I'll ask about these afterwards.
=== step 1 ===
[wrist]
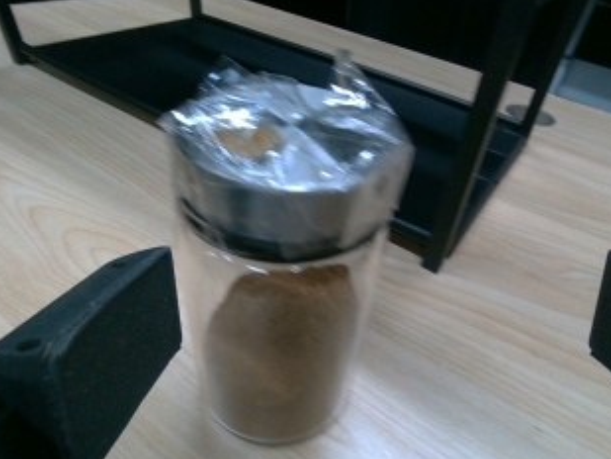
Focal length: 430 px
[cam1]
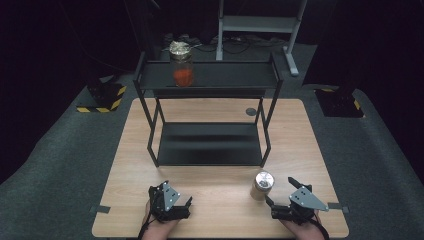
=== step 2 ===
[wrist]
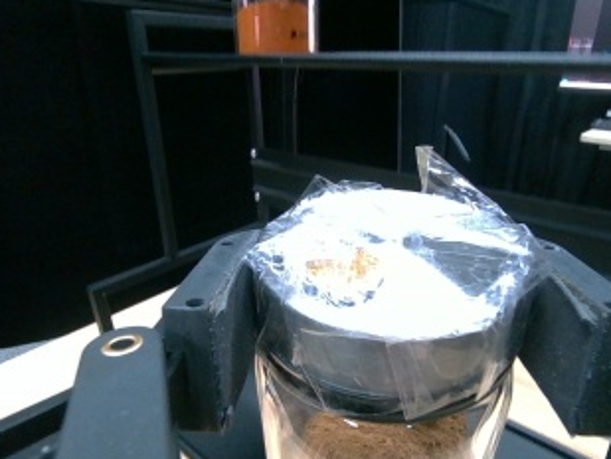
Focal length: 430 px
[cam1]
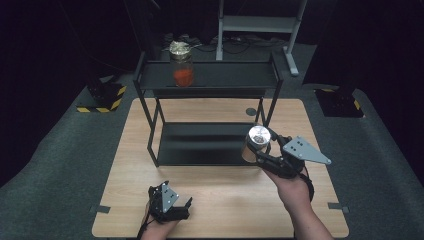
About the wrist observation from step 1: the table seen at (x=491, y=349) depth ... 11.3 centimeters
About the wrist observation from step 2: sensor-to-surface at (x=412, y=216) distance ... 9.4 centimeters
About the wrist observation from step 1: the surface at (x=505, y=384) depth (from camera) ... 10.5 centimeters
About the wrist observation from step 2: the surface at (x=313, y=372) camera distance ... 7.4 centimeters
